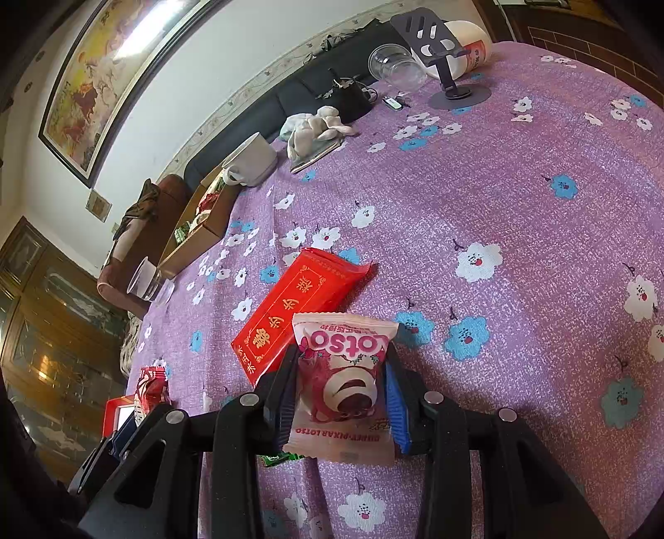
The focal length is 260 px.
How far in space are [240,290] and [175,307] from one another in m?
0.171

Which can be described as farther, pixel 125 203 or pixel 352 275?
pixel 125 203

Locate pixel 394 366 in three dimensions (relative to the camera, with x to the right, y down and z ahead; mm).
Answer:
(23, 32, 98)

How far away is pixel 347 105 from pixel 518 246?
313 millimetres

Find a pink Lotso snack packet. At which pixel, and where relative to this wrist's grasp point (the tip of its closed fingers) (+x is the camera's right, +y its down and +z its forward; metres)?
(345, 386), offset (0.002, 0.005, -0.028)

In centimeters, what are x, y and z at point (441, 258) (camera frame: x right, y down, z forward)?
(5.7, -1.5, 13.3)

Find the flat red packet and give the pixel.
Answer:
(299, 309)

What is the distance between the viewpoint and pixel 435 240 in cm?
14.1

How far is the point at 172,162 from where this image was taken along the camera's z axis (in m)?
1.393

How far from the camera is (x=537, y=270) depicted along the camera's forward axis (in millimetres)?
97

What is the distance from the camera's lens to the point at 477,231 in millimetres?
127

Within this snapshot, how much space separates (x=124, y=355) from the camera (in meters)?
1.774

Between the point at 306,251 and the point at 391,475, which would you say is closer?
the point at 391,475

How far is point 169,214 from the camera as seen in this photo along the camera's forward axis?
1.285 metres

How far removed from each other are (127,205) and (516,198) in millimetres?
2512

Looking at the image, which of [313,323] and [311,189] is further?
[311,189]

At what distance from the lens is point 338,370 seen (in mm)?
104

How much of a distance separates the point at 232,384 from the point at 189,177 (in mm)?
1632

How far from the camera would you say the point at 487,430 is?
0.204ft
